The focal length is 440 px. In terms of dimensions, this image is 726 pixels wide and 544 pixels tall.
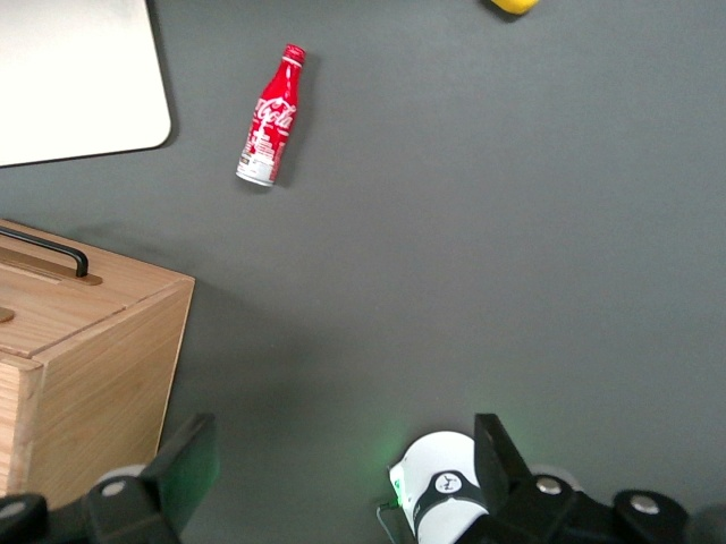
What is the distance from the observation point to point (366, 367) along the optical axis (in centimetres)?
71.4

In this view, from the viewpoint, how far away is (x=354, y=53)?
603mm

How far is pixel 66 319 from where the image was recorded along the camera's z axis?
1.521 feet

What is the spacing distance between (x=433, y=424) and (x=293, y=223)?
0.407 metres

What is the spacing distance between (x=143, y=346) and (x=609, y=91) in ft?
2.396

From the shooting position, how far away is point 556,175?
0.640 meters

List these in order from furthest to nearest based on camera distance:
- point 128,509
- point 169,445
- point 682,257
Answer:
1. point 682,257
2. point 169,445
3. point 128,509

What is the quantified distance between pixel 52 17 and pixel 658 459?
1.162 meters

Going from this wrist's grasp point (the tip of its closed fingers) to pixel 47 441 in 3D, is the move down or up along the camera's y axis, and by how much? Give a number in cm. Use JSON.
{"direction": "down", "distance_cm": 11.3}

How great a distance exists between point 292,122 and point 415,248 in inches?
10.02

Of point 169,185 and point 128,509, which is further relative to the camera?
point 169,185

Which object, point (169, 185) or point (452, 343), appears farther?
point (452, 343)

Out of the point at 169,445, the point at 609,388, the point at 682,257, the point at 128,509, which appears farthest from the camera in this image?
the point at 609,388

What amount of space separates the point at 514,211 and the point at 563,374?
0.937ft

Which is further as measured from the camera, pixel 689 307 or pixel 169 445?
pixel 689 307

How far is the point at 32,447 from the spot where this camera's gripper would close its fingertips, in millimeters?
410

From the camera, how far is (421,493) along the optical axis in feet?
2.141

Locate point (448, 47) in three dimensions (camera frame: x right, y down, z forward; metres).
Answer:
(0.111, -0.313, 0.600)

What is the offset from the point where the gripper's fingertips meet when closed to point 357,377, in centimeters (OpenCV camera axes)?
(-0.7, 12.0, 56.3)

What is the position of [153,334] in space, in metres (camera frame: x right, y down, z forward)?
(-0.293, 0.085, 0.594)

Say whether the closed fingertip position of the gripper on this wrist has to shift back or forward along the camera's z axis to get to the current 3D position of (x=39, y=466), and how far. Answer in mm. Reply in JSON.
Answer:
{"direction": "forward", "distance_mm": 271}

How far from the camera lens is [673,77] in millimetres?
608

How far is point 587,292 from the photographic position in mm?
682

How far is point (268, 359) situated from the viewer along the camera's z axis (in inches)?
28.01

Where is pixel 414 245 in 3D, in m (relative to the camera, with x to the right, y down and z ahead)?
(0.071, -0.042, 0.666)

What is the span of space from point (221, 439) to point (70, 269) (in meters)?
0.367

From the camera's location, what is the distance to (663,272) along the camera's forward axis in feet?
2.208
